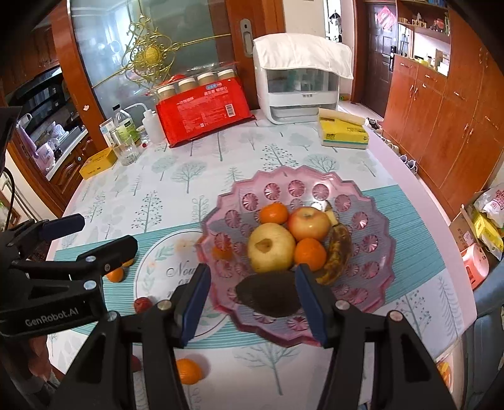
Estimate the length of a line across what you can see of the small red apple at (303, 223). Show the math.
Real size ≈ 6.3 cm
Opposite edges: (287, 223), (330, 223)
Apparent size = 330 − 287 = 43 px
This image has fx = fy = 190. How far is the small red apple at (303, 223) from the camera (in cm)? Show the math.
Distance = focal length × real size ÷ apparent size = 190 × 6.3 ÷ 43 = 27.8 cm
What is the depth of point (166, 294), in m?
0.278
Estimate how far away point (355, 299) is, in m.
0.202
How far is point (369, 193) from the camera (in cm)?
35.7
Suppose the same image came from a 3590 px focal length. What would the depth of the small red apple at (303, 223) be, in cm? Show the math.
Distance = focal length × real size ÷ apparent size = 3590 × 6.3 ÷ 43 = 526.0 cm
